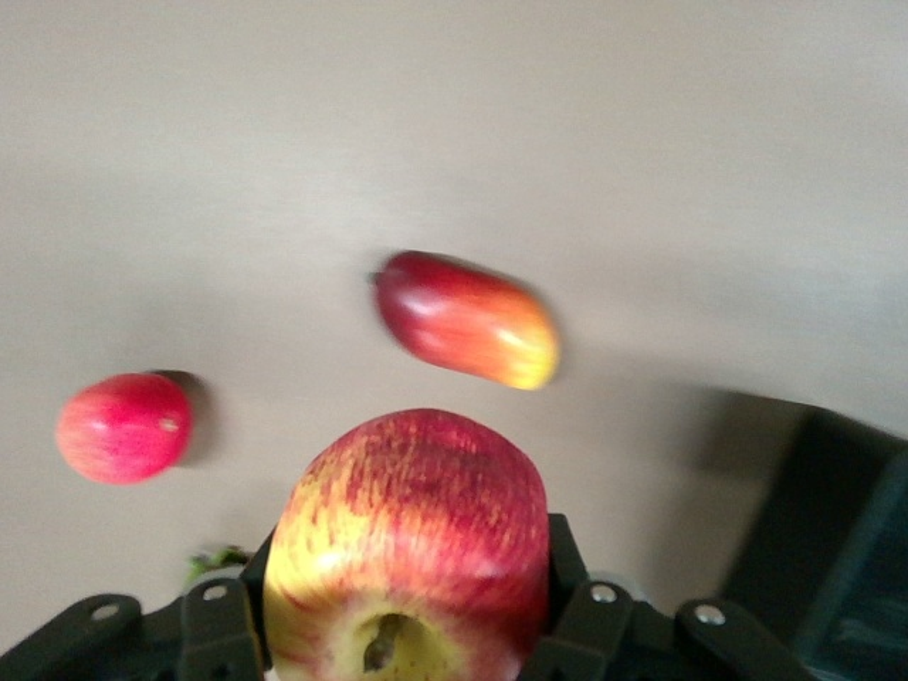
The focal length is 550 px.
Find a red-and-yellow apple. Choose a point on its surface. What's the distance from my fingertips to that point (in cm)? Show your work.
Where the fingertips would meet: pixel (424, 554), depth ≈ 16.4 cm
Red-and-yellow apple: pixel (124, 429), depth ≈ 34.9 cm
Forward = object depth - fingertip depth = 34.9 - 16.4 = 18.5 cm
Right of the fingertips ≈ -20.4 cm
Down from the fingertips ≈ -0.9 cm
Distance = sqrt(forward^2 + right^2 + down^2) = sqrt(18.5^2 + (-20.4)^2 + (-0.9)^2) = 27.6 cm
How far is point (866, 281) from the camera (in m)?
0.34
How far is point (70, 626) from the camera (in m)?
0.10
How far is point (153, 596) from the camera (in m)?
0.45
